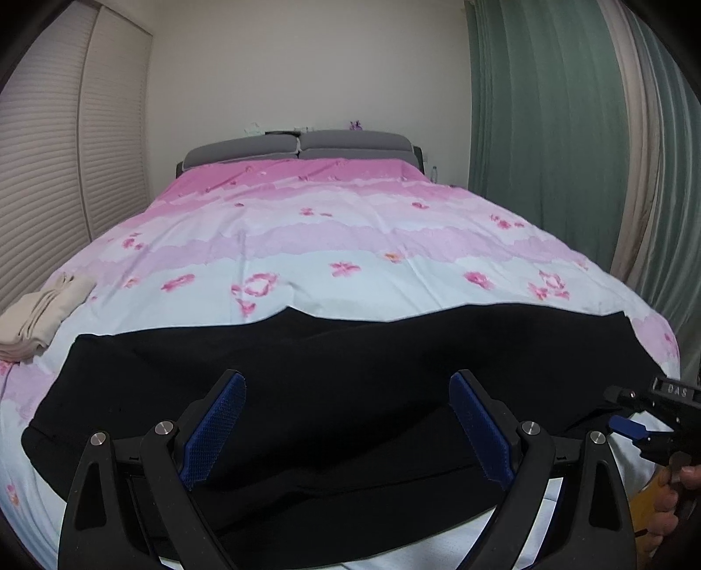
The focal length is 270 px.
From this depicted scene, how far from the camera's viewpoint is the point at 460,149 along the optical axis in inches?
81.60

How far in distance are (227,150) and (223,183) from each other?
0.650 m

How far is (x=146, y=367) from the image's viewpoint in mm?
242

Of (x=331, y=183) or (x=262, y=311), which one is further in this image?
(x=331, y=183)

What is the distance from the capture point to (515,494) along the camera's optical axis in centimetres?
4.2

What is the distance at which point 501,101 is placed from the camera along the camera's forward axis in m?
1.415

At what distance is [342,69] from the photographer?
5.375 feet

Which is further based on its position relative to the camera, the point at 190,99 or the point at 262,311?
the point at 190,99

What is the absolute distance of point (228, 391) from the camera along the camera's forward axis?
9.5cm

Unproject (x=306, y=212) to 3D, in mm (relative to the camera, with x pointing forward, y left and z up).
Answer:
(668, 101, 222)

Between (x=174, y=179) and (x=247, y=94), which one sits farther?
(x=174, y=179)

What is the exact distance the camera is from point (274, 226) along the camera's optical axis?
60.0 centimetres

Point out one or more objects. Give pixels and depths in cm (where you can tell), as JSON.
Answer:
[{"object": "folded cream garment", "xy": [40, 311]}, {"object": "grey headboard", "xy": [302, 145], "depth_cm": 174.3}]

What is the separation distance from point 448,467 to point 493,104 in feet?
7.951

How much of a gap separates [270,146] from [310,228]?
1523mm

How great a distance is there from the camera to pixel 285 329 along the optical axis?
30.8 cm

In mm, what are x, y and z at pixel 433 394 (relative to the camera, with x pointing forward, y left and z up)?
(208, -73, -80)

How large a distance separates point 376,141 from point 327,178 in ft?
2.720
